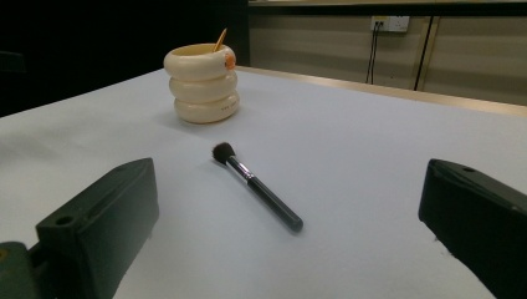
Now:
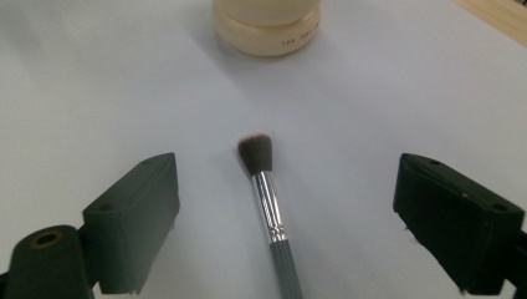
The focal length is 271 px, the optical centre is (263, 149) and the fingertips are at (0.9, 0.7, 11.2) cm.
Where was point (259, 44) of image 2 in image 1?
[207, 113]
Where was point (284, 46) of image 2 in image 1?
[222, 111]
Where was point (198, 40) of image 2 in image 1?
[167, 125]
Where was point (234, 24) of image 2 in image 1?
[190, 107]
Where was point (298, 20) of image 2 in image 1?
[227, 96]
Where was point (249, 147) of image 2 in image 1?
[218, 148]
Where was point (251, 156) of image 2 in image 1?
[221, 152]
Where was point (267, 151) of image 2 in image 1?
[229, 147]
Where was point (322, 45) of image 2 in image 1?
[245, 111]
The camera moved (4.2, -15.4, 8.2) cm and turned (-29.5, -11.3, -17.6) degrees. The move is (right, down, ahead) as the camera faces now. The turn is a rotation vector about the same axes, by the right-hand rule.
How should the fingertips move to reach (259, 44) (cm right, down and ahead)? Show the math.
Same point in image 1: (207, 113)
Lens distortion: small
With the camera's turn undone = (207, 113) rotated by (29.5, 11.3, 17.6) degrees = (296, -63)
Shift in y = -63 - 44 = -107 px
Pixels from centre = -63 - 149 = -212 px
Depth = (focal length * move down - pixels from centre * move ahead) / shift = (271 * (-15.4) - (-212) * 8.2) / (-107) = (-4173.4 - (-1738.4)) / (-107) = -2435 / (-107) = 22.8 cm
Right of the camera = (x - centre x) * depth / focal length = (259 - 263) * 22.8 / 271 = -0.3 cm
Down from the camera = (y - centre y) * depth / focal length = (44 - 149) * 22.8 / 271 = -8.8 cm
Offset = (right, down, depth) - fingertips = (-0.3, -8.8, 22.8) - (0.9, 0.7, 11.2) = (-1.2, -9.5, 11.6) cm
Between the fingers? no
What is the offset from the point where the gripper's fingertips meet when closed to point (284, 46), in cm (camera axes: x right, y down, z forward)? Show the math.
Same point in image 1: (222, 111)
Lens distortion: small
With the camera's turn undone = (222, 111) rotated by (29.5, 11.3, 17.6) degrees = (315, -61)
Shift in y = -61 - 46 = -107 px
Pixels from centre = -61 - 149 = -210 px
Depth = (focal length * move down - pixels from centre * move ahead) / shift = (271 * (-15.4) - (-210) * 8.2) / (-107) = (-4173.4 - (-1722)) / (-107) = -2451.4 / (-107) = 22.9 cm
Right of the camera = (x - centre x) * depth / focal length = (284 - 263) * 22.9 / 271 = 1.8 cm
Down from the camera = (y - centre y) * depth / focal length = (46 - 149) * 22.9 / 271 = -8.7 cm
Offset = (right, down, depth) - fingertips = (1.8, -8.7, 22.9) - (0.9, 0.7, 11.2) = (0.9, -9.4, 11.7) cm
Between the fingers? no
